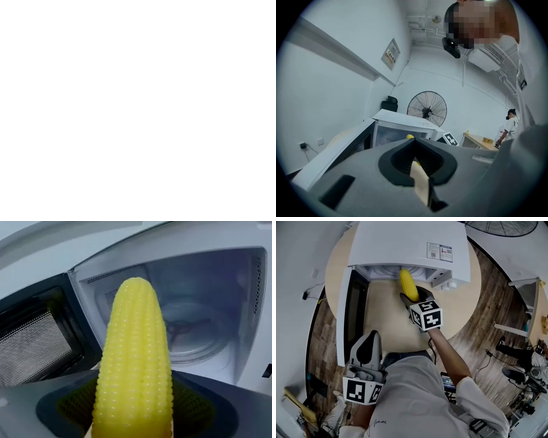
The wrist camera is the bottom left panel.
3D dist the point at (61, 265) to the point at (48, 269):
12 centimetres
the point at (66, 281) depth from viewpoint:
21 centimetres
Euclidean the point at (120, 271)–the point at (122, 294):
24 centimetres
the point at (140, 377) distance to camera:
7 centimetres
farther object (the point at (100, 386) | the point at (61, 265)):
the point at (61, 265)
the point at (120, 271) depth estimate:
30 centimetres
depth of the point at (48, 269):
76 centimetres
